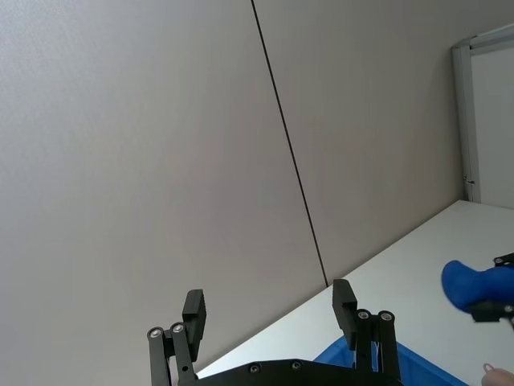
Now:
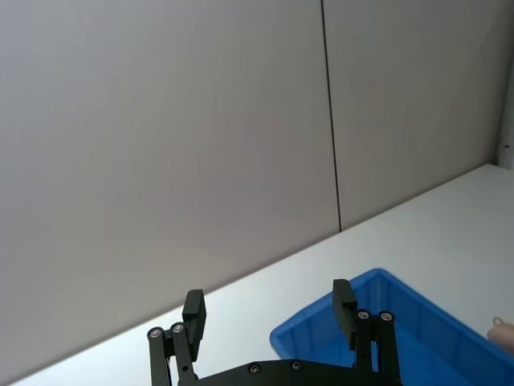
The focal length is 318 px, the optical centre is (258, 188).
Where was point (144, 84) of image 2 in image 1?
[116, 172]
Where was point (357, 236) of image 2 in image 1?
hidden
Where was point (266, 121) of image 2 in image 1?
[237, 190]
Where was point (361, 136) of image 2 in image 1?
[331, 191]
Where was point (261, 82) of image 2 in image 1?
[227, 155]
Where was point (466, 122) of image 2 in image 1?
[429, 165]
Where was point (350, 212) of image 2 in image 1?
[334, 265]
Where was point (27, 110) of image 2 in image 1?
[2, 211]
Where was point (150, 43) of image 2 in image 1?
[119, 135]
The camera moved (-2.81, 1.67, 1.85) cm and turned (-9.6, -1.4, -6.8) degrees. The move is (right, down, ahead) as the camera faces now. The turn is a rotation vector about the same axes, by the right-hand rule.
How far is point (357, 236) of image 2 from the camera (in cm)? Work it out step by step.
Same point in image 1: hidden, so can't triangulate
Depth ≈ 58.5 cm
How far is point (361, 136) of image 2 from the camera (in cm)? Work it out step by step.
Same point in image 1: (331, 191)
Lens distortion: small
Without the rotation = (331, 191) rotated by (9.6, 1.4, 6.8) degrees = (342, 147)
Shift in x = 342 - 361 = -19 px
Pixels from centre = 342 - 258 = 84 px
Depth = (focal length * move right - pixels from centre * move ahead) / shift = (318 * (-2.81) - 84 * 1.85) / (-19) = (-893.58 - 155.4) / (-19) = -1048.98 / (-19) = 55.2 cm
